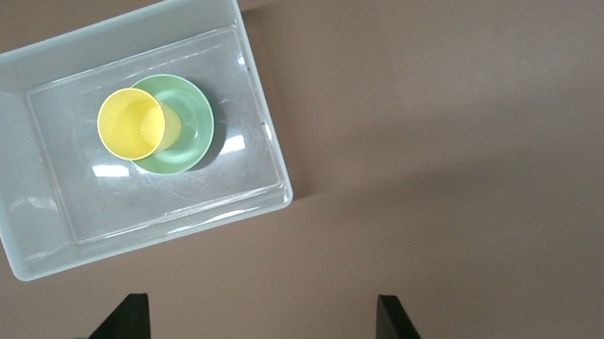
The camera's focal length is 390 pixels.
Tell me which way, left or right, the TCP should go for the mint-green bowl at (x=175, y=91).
left
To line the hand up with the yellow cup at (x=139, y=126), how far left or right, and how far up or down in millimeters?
left: 180 millimeters; up: 93 millimeters
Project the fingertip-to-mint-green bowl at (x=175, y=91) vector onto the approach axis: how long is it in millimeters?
around 349 millimeters
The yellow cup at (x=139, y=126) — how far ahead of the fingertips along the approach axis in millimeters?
around 339 millimeters
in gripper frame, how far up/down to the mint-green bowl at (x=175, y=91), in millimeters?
up: 138 millimeters
